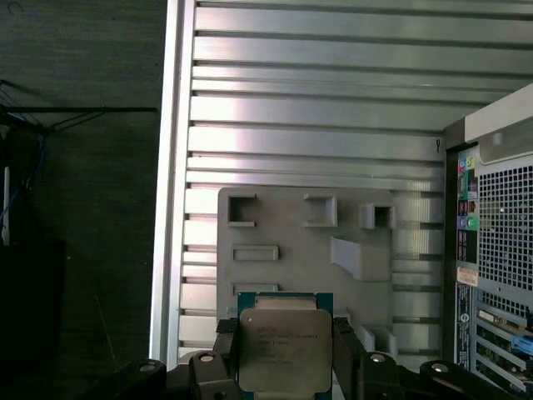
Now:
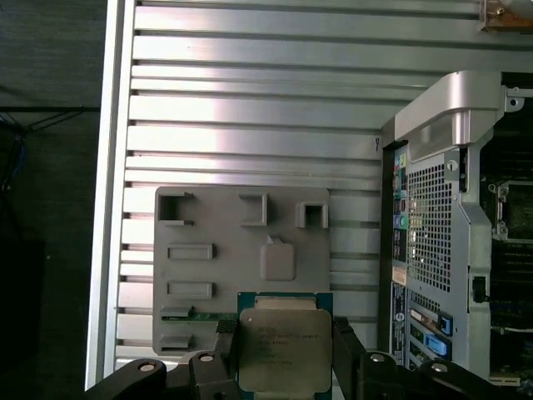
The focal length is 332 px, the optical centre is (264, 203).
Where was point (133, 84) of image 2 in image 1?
[194, 85]
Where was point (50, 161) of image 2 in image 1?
[71, 161]
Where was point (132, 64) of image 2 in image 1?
[193, 65]
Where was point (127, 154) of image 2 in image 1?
[188, 155]
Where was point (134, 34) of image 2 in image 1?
[194, 35]
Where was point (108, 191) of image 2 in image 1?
[170, 192]
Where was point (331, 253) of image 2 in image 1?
[393, 254]
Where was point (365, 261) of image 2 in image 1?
[426, 262]
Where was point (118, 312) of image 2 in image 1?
[180, 313]
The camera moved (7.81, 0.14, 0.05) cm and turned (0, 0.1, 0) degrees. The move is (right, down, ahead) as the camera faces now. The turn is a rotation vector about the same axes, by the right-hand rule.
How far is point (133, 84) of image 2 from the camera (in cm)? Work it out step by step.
Same point in image 1: (194, 85)
Lens distortion: small
With the camera's turn undone = (194, 85) rotated by (0, -0.1, 0) degrees = (193, 85)
Shift in x = 193 - 133 = 60 px
Pixels from centre = 193 - 264 = -71 px
Depth = (focal length × move right - pixels from centre × move ahead) / shift = (332 × 7.81 - (-71) × 0.05) / 60 = (2592.92 - (-3.55)) / 60 = 2596.47 / 60 = 43.3 cm
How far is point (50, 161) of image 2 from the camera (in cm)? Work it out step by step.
Same point in image 1: (71, 161)
Lens distortion: small
With the camera's turn undone = (71, 161) rotated by (0, -0.1, 0) degrees = (70, 161)
Shift in x = 70 - 50 = 20 px
Pixels from centre = 70 - 264 = -194 px
Depth = (focal length × move right - pixels from centre × move ahead) / shift = (332 × 7.81 - (-194) × 0.05) / 20 = (2592.92 - (-9.7)) / 20 = 2602.62 / 20 = 130.1 cm
